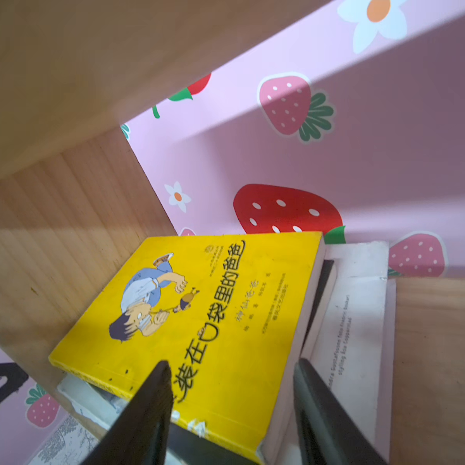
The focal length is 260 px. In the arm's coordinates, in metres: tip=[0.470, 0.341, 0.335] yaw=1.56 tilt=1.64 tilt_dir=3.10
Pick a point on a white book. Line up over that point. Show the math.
White book: at (349, 357)
Where the gripper would land: (267, 447)
Offset right in the picture ≈ 0.050 m
Offset up in the picture ≈ 0.041 m
Picture right, in the arm's axes = (cos(yaw), sin(yaw)) = (cos(1.56), sin(1.56)) = (0.011, 1.000)
Picture up, in the arm's axes = (-sin(yaw), cos(yaw)) = (-1.000, 0.011)
Move = offset right · picture right + offset up · picture up = 0.050 · (0.011, 1.000) + 0.041 · (-1.000, 0.011) = (-0.040, 0.050) m
New position = tip + move = (0.470, 0.341) + (-0.040, 0.050) = (0.430, 0.391) m
Distance to move = √((-0.040)² + 0.050²) = 0.064 m
Lined up already (within 0.02 m)? 0.064 ≥ 0.02, so no
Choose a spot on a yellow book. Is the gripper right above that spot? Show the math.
Yellow book: at (204, 304)
Where the gripper would land: (267, 447)
Offset right in the picture ≈ -0.033 m
Offset up in the picture ≈ 0.093 m
Picture right, in the arm's axes = (cos(yaw), sin(yaw)) = (cos(1.56), sin(1.56)) = (0.011, 1.000)
Picture up, in the arm's axes = (-sin(yaw), cos(yaw)) = (-1.000, 0.011)
Move = offset right · picture right + offset up · picture up = -0.033 · (0.011, 1.000) + 0.093 · (-1.000, 0.011) = (-0.093, -0.032) m
New position = tip + move = (0.470, 0.341) + (-0.093, -0.032) = (0.377, 0.309) m
Distance to move = √((-0.093)² + (-0.032)²) = 0.098 m
Lined up (within 0.02 m)? 0.098 ≥ 0.02, so no
